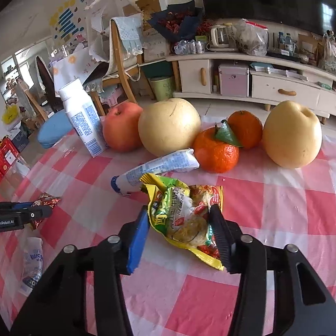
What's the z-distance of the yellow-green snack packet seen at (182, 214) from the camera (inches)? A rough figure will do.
4 inches

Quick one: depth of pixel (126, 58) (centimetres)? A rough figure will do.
101 centimetres

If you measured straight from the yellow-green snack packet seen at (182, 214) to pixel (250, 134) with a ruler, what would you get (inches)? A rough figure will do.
5 inches

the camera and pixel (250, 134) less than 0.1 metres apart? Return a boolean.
false

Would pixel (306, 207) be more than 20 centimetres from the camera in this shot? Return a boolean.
false

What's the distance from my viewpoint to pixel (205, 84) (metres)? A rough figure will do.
1.06 metres

